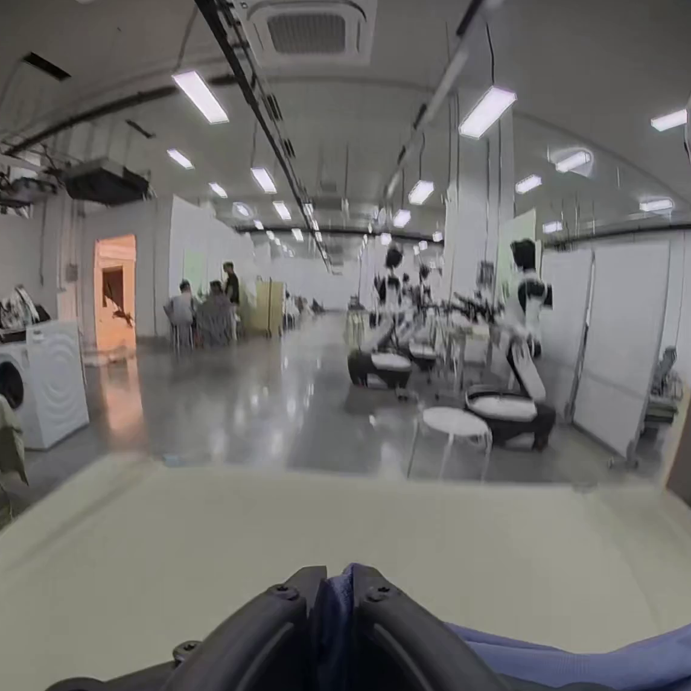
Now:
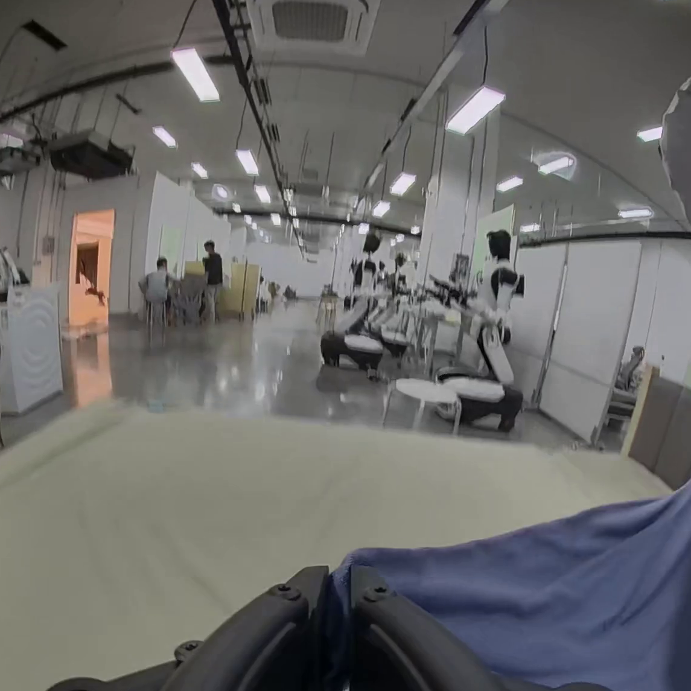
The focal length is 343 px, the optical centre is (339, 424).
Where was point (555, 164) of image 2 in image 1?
[572, 161]
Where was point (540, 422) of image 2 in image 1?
[574, 437]
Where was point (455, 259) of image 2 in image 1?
[479, 268]
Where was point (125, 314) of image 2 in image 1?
[152, 337]
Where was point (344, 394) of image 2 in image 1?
[374, 417]
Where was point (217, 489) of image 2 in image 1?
[227, 567]
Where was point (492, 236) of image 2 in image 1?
[515, 247]
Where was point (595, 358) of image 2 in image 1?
[629, 366]
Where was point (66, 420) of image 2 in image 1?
[81, 479]
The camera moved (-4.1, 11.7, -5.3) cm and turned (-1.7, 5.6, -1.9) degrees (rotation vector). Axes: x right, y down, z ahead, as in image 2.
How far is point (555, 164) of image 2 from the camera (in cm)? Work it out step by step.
Same point in image 1: (572, 161)
Lens distortion: too large to triangulate
Depth by eye ~ 525.9 cm
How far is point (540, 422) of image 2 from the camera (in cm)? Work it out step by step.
Same point in image 1: (574, 437)
Lens distortion: too large to triangulate
Depth by eye ~ 304.8 cm
